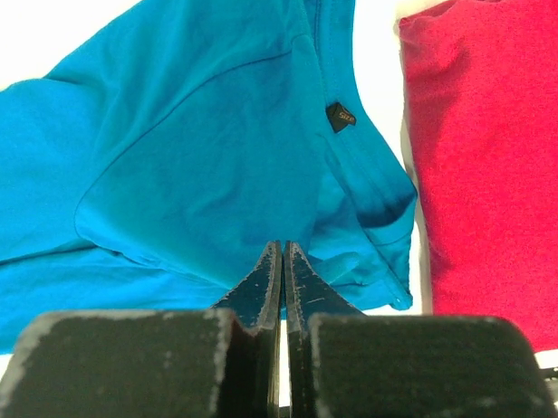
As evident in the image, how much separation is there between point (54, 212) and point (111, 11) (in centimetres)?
16.6

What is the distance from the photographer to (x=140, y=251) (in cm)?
26.8

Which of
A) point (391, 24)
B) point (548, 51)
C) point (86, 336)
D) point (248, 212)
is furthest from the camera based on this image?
point (248, 212)

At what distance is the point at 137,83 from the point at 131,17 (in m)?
0.041

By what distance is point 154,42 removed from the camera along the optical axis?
9.07 inches

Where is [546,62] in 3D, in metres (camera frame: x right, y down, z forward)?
(0.136, -0.074, 0.173)

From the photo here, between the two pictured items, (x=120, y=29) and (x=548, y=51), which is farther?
(x=120, y=29)

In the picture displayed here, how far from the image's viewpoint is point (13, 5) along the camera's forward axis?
26.1 cm

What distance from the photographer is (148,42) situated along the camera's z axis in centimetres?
23.2

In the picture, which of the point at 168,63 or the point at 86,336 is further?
the point at 168,63

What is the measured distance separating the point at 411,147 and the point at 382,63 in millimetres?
55

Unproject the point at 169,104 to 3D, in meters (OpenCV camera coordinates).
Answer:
(-0.075, -0.072, 0.238)

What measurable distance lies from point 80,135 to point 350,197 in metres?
0.206

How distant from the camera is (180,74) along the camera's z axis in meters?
0.231

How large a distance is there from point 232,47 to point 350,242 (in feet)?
0.481

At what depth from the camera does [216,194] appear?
0.824ft

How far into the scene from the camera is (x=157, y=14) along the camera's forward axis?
0.740ft

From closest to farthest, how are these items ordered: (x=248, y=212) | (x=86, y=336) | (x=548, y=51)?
(x=86, y=336), (x=548, y=51), (x=248, y=212)

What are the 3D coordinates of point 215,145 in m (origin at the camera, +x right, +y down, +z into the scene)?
(-0.044, -0.044, 0.242)

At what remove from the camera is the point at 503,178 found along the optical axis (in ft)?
0.624

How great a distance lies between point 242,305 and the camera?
0.266 feet

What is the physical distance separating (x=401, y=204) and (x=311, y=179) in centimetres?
6.3

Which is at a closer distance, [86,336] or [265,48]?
[86,336]
